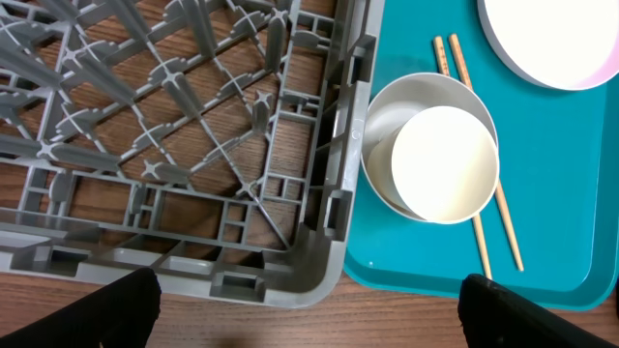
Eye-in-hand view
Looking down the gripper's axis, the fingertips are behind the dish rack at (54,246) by 66 millimeters.
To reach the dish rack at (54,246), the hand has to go left.
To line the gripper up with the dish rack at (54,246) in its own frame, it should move 141 millimeters to the left and 39 millimeters down.
